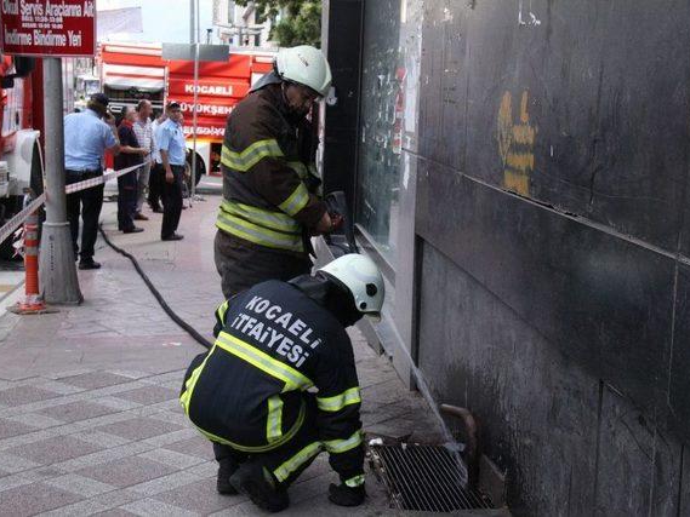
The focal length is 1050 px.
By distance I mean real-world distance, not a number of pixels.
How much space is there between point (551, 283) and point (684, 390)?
1.06 m

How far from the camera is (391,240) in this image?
7600 mm

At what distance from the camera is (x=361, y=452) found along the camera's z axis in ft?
14.3

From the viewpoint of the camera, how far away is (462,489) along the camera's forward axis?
470 cm

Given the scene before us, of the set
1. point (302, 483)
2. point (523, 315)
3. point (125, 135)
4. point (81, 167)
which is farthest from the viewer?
point (125, 135)

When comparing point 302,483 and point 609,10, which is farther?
point 302,483

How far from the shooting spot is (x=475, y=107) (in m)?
4.75

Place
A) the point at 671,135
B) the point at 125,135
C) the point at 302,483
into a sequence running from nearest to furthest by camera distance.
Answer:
the point at 671,135 → the point at 302,483 → the point at 125,135

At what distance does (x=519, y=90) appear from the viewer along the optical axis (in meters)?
4.08

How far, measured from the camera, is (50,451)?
16.6ft

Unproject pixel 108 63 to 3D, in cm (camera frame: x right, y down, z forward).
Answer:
(-532, -439, 2360)

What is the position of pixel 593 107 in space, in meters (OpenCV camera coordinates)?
(0.77, -0.47, 3.26)

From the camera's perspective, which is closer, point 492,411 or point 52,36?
point 492,411

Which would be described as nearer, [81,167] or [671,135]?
[671,135]

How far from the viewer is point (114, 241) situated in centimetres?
1395

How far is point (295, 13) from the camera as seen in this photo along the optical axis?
21634 millimetres

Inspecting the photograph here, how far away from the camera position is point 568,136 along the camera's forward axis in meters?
3.49

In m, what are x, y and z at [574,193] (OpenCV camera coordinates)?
(0.74, -0.21, 3.41)

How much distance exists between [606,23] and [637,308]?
0.89 meters

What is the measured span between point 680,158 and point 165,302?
7.00 meters

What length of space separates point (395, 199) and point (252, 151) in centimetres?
239

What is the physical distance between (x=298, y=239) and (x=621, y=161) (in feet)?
8.24

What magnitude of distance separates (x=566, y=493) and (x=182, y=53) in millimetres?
17007
